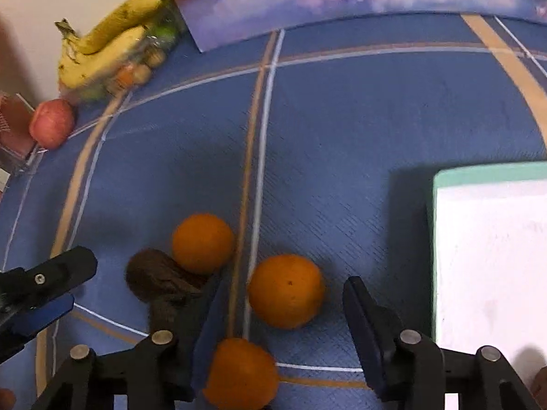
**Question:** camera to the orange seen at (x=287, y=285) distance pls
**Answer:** ~12.3 cm

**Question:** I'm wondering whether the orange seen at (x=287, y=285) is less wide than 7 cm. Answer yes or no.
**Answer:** Yes

